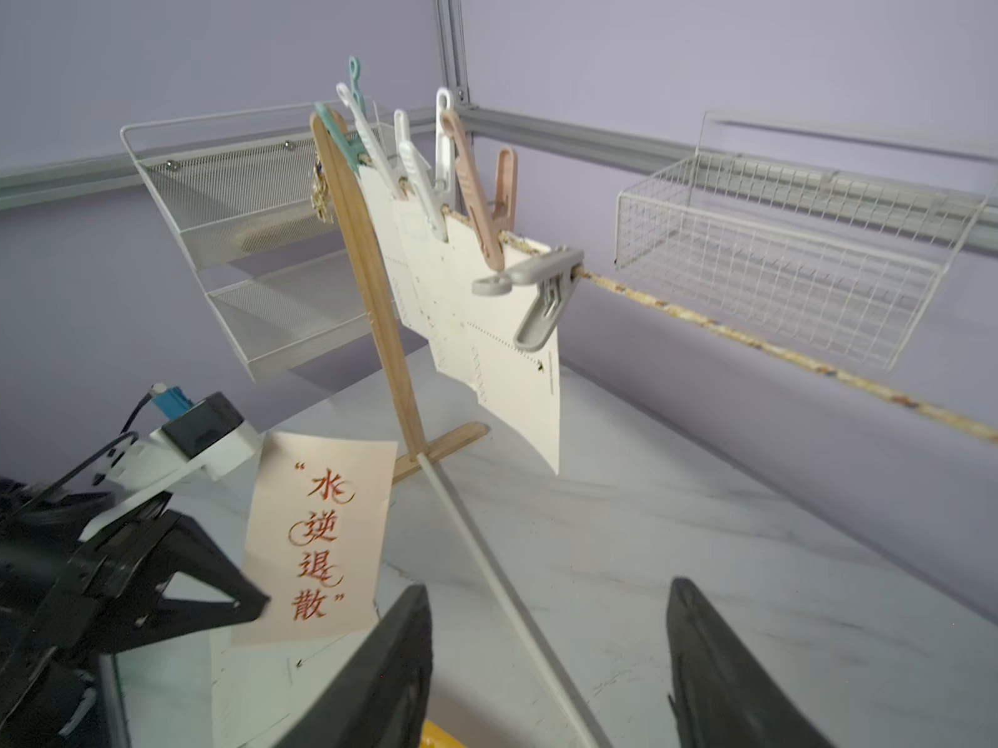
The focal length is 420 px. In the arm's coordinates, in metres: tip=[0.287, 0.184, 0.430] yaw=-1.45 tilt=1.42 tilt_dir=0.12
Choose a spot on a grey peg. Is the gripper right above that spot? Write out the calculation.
Grey peg: at (544, 279)
Going straight down, the gripper lands: below the picture
Offset right in the picture: about 0.000 m
Offset up in the picture: about 0.105 m
Picture right, in the arm's axes = (cos(yaw), sin(yaw)) = (cos(-1.45), sin(-1.45)) = (0.121, -0.993)
Picture up, in the arm's axes = (-sin(yaw), cos(yaw)) = (0.993, 0.121)
Move = offset right * picture right + offset up * picture up = 0.000 * (0.121, -0.993) + 0.105 * (0.993, 0.121) = (0.104, 0.013) m
Target = tip + move = (0.287, 0.184) + (0.104, 0.013) = (0.391, 0.197) m
Length of the move = sqrt(0.104^2 + 0.013^2) = 0.105 m
Lined up (within 0.02 m)? 0.105 >= 0.02, so no
